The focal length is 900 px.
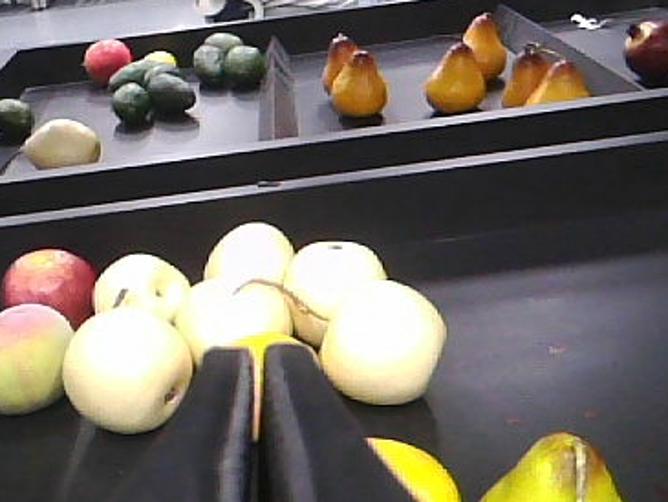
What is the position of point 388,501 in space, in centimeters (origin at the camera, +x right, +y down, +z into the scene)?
(0.5, 2.2, 8.3)

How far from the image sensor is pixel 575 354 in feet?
2.172

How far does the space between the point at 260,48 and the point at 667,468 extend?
3.778 feet

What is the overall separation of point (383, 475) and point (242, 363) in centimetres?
2.9

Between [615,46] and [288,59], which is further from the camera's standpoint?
[288,59]

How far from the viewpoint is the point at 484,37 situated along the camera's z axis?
1.255 m

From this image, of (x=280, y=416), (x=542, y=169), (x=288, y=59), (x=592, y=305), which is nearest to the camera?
(x=280, y=416)

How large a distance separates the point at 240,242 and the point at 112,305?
4.58 inches

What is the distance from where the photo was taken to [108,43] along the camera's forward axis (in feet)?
4.880

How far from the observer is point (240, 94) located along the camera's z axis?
138.8 centimetres

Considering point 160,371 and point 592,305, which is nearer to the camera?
point 160,371

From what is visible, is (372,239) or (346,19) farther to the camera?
(346,19)

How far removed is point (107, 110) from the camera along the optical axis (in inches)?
53.48

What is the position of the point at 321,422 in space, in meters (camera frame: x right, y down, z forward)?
(-0.002, 0.018, 0.097)

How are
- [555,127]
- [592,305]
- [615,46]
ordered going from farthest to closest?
[615,46] > [555,127] > [592,305]

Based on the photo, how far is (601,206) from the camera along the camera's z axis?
861 millimetres

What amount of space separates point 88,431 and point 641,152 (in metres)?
0.538

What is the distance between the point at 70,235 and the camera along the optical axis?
806mm

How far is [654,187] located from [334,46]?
53.9cm

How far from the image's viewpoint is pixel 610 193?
856 millimetres

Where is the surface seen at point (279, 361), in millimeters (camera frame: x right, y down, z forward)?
(-7, 14, 113)

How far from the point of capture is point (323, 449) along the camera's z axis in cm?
9.1

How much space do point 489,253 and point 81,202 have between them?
40.5 cm
